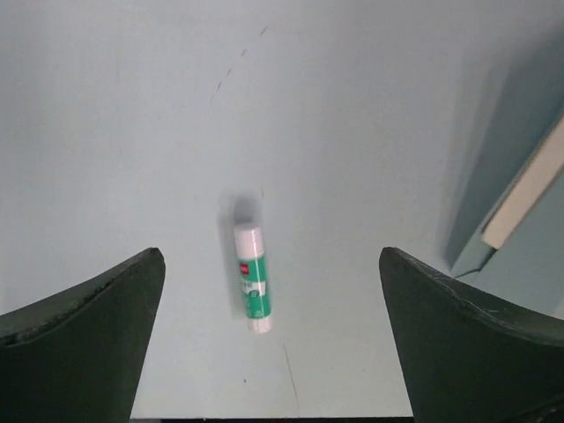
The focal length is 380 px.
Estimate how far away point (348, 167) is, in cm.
28.5
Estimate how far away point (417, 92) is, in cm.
27.9
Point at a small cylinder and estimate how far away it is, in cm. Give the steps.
Pixel: (248, 240)
Endpoints: (246, 223), (261, 333)
Span in the image = √((261 - 246)² + (333 - 223)²) = 111 px
Physical span ≈ 8.5 cm
Depth = focal length × physical span / span in the image = 380 × 8.5 / 111 = 29.1 cm
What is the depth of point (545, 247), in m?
0.33
